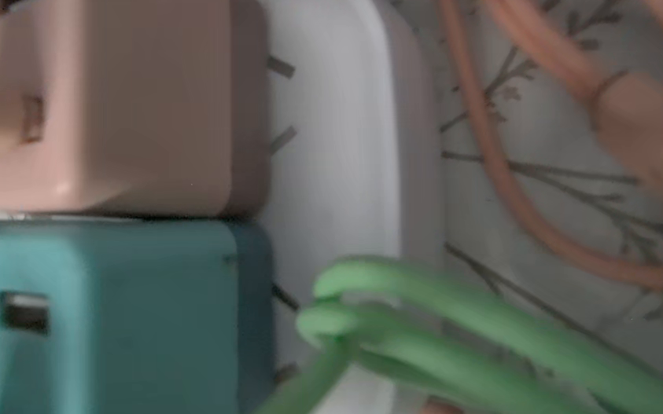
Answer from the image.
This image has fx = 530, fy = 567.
Prompt: Could you check if the surface at 448,103 is closer to the camera than 8.1 centimeters? Yes or no?
Response: No.

Prompt: The surface at 261,5 is how far from the camera? Give it in centimeters. Round it. Tell me briefly.
Response: 10 centimeters from the camera.

Prompt: For this photo, is the surface at 233,53 or the surface at 468,16 closer to the camera? Tell me briefly.
Response: The surface at 233,53 is in front.

Prompt: How far off is the surface at 583,161 from whoever took this picture? Give it in centimeters. Round it. Tell me briefly.
Response: Approximately 11 centimeters.

Prompt: Checking: how far is the surface at 566,318 from my camera right now? Give it in centimeters. Round it. Tell me briefly.
Response: About 11 centimeters from the camera.

Prompt: How much distance separates the camera from the surface at 529,228? Give it in centimeters. Round it. Tell me briefly.
Response: About 11 centimeters.

